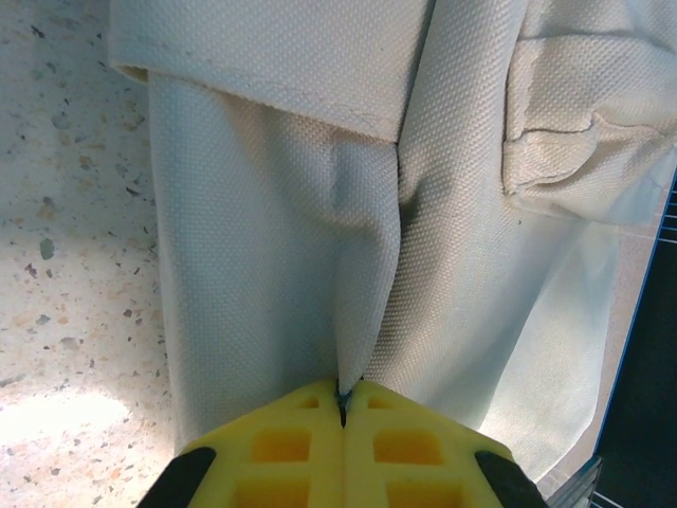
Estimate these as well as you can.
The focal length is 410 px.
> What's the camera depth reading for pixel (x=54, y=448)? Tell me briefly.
Close to 12.1cm.
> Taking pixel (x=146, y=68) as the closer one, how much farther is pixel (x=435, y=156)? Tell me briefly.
Close to 2.2cm.
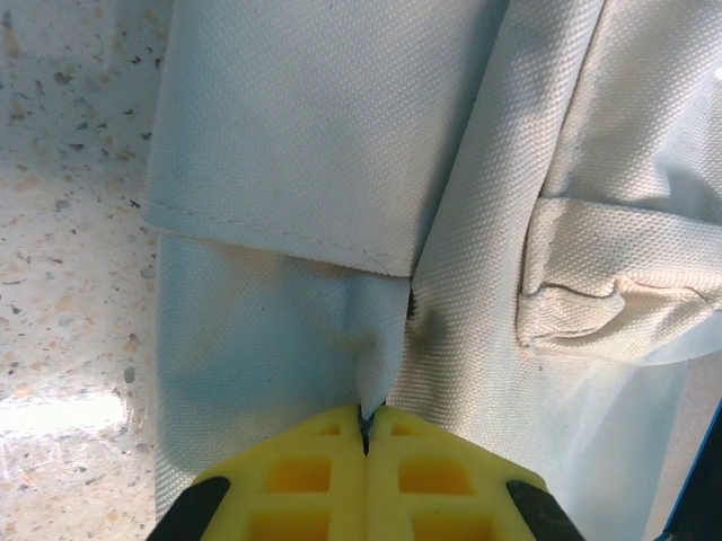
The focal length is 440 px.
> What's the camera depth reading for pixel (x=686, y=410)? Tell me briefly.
Close to 50.2cm.
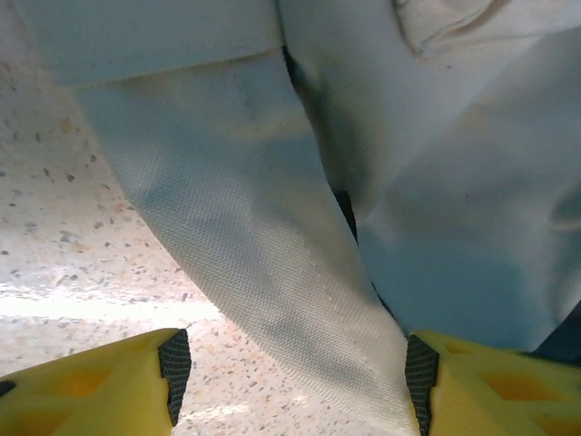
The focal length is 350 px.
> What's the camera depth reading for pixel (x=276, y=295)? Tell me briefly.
Close to 10.5cm.
